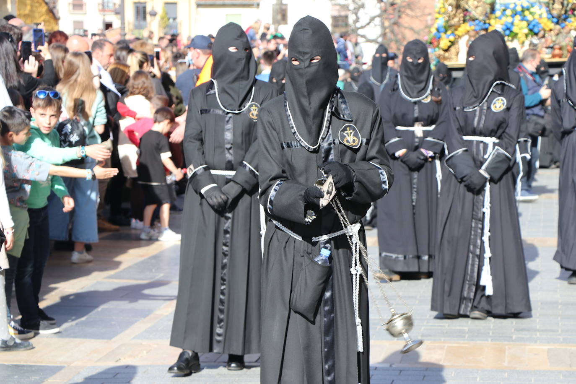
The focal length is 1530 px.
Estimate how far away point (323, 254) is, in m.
7.369
